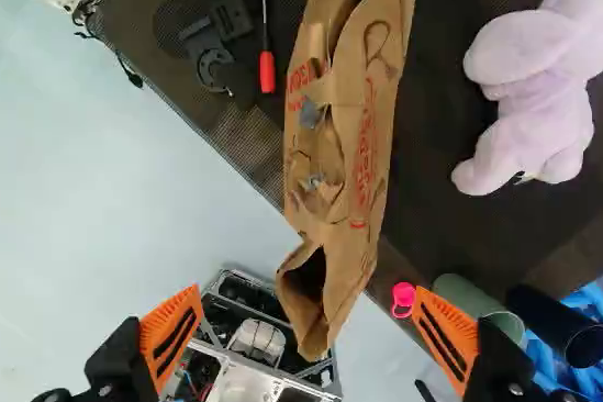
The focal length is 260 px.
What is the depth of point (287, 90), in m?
0.434
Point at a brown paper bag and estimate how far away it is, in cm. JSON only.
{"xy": [347, 60], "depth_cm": 20.5}
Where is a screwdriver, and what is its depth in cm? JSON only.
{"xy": [267, 63], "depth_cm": 45.1}
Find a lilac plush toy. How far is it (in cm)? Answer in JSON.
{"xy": [533, 60], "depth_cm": 33.6}
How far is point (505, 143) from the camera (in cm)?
41.3
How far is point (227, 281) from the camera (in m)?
1.073
